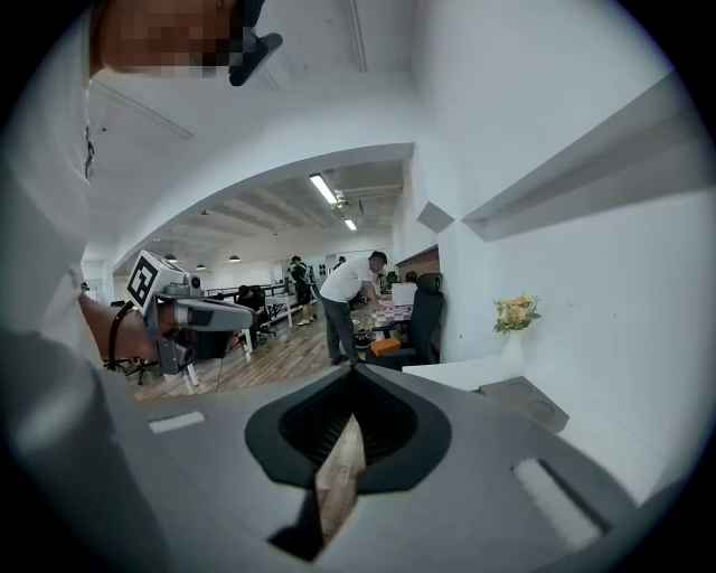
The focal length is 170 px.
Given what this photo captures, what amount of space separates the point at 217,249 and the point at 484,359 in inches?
269.99

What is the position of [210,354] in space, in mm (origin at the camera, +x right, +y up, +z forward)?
(-218, -106, 193)

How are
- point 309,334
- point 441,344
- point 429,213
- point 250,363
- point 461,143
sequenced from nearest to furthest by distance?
1. point 461,143
2. point 429,213
3. point 441,344
4. point 250,363
5. point 309,334

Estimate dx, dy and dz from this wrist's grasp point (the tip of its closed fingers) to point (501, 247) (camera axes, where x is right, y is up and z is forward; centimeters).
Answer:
(79.6, 24.7, 64.4)

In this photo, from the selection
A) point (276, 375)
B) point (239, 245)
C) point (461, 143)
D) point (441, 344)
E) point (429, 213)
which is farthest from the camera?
point (239, 245)

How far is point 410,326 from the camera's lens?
1646 mm

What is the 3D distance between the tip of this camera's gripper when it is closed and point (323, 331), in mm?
3857

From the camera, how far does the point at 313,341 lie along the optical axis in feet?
10.331

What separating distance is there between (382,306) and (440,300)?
955 millimetres

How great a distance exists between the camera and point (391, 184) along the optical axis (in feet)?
10.515

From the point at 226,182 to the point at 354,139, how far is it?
4.526ft

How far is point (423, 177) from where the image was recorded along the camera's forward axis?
1.011 metres

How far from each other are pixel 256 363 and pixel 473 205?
3.184 metres

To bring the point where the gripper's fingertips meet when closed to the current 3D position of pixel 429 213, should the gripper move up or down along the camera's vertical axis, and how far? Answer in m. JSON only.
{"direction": "up", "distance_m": 0.561}

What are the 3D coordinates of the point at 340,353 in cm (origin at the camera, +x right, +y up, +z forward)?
(-24.8, -101.3, 232.8)

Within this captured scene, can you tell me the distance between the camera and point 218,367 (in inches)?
80.96

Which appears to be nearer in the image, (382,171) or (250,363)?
(250,363)

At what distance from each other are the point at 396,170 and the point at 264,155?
2390 millimetres

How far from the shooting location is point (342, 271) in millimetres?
2082

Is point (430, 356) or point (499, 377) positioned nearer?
point (499, 377)

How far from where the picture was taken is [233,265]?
4685mm

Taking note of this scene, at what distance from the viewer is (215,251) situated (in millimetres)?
4672

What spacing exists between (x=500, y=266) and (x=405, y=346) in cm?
111.3

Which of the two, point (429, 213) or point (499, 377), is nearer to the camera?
point (499, 377)

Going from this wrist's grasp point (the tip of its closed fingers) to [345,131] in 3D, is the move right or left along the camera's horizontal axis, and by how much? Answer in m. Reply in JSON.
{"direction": "left", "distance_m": 0.098}

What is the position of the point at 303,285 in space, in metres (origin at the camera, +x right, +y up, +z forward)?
(-1.421, -0.073, 4.312)

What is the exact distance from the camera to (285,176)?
1419 millimetres
